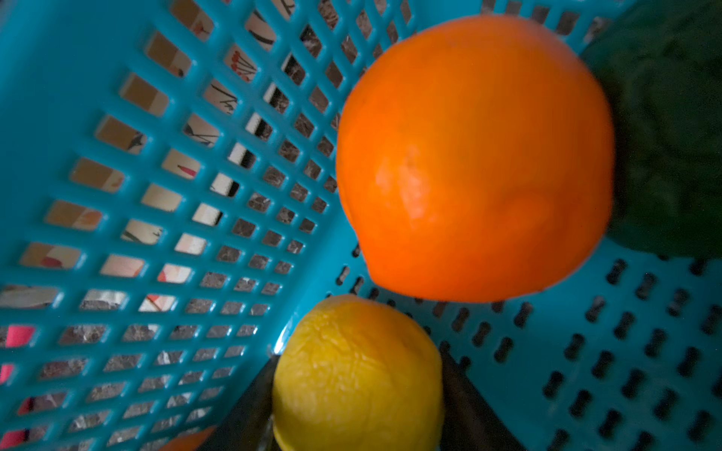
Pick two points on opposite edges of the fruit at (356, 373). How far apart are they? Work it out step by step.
Physical size: about 5.0 cm
Edge pixels: (275, 373), (441, 373)
Size in pixels = 441 - 275 = 166 px
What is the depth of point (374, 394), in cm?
6.5
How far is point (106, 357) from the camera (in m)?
0.078
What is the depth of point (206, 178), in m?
0.078
